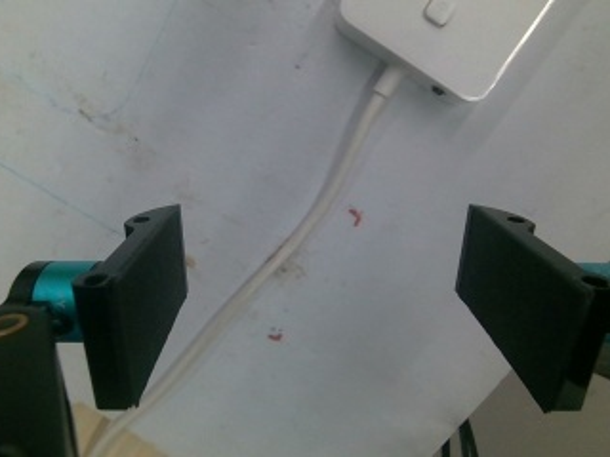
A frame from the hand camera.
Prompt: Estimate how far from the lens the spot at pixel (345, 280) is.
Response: Approximately 26.5 centimetres.

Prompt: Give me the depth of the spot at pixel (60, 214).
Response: Depth: 25.8 centimetres.

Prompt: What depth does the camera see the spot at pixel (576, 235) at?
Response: It's 25.4 centimetres away.

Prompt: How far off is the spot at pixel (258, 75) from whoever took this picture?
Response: Somewhere near 23.4 centimetres.

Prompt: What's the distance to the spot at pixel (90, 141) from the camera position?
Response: Roughly 24.6 centimetres.

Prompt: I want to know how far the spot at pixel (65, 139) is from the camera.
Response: The spot at pixel (65, 139) sits about 24.6 centimetres away.

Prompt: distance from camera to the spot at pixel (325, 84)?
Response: Close to 23.5 centimetres.

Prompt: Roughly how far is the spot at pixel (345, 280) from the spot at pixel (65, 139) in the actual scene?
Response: Looks like 19.4 centimetres.

